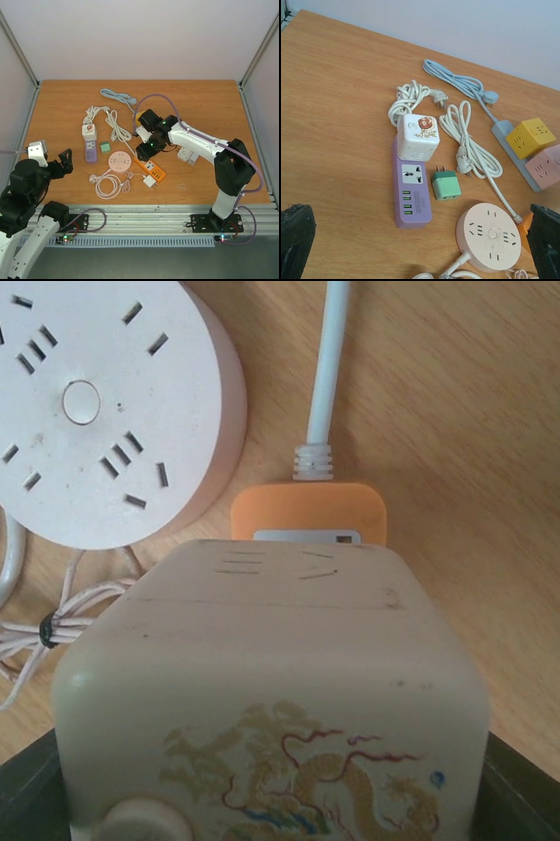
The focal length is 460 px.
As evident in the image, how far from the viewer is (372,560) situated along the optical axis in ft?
0.334

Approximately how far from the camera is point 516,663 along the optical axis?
6.57 inches

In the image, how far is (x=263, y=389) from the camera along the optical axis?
0.542 feet

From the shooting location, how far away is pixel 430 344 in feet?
0.498

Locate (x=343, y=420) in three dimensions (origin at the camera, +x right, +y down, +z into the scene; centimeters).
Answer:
(2.2, -5.0, 16.2)

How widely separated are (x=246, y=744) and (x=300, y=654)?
0.56 inches

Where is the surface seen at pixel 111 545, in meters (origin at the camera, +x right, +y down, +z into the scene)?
(-0.059, -0.005, 0.158)

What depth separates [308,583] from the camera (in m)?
0.086

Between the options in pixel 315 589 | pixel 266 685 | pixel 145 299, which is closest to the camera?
pixel 266 685

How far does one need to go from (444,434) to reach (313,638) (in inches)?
4.65

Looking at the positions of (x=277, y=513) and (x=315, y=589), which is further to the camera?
(x=277, y=513)

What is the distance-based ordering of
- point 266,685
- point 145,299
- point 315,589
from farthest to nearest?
1. point 145,299
2. point 315,589
3. point 266,685

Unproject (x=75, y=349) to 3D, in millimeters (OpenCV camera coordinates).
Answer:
(-67, -69, 147)

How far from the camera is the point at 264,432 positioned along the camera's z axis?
168mm

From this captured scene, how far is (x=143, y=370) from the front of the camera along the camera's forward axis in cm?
14.4

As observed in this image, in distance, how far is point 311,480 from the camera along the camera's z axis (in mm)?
153

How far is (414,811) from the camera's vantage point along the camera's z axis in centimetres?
6.3

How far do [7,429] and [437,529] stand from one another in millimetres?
156

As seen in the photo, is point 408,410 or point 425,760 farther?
point 408,410

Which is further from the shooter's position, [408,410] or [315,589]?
[408,410]

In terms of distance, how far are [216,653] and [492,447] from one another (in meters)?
0.132

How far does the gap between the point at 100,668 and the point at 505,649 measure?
15.0 cm

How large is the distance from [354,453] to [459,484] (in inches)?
1.50
